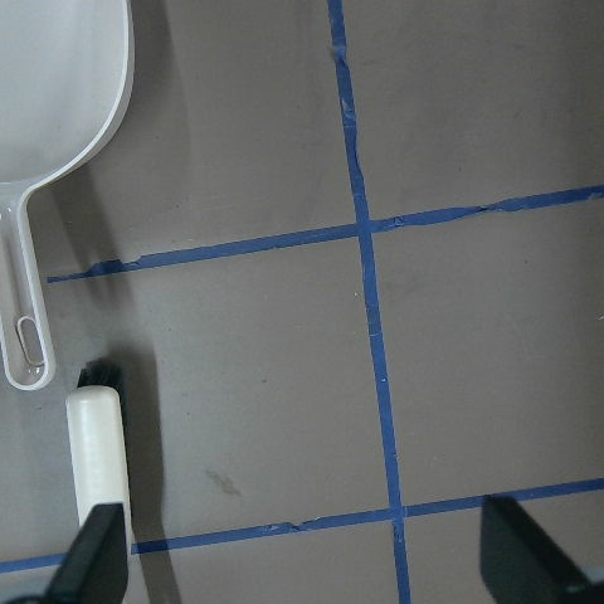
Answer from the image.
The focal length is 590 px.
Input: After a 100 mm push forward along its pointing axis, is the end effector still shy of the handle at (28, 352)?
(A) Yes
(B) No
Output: A
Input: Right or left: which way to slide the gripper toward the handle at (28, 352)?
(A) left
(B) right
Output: A
